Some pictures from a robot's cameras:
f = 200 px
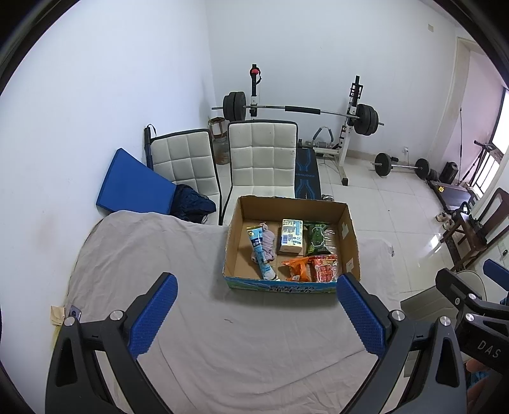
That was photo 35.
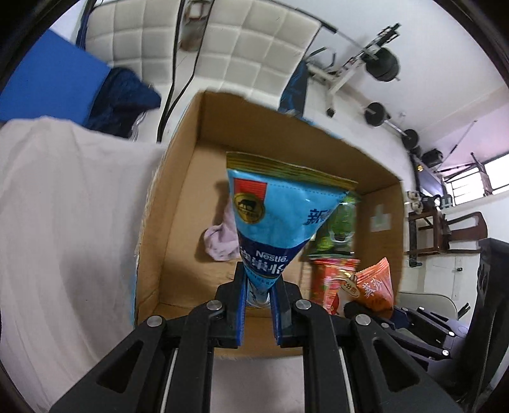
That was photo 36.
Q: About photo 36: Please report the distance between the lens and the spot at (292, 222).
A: 0.060 metres
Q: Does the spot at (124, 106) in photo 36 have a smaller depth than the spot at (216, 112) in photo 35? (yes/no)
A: yes
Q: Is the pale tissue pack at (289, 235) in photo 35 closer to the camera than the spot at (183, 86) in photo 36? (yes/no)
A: yes
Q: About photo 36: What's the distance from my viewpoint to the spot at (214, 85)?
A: 0.659 metres
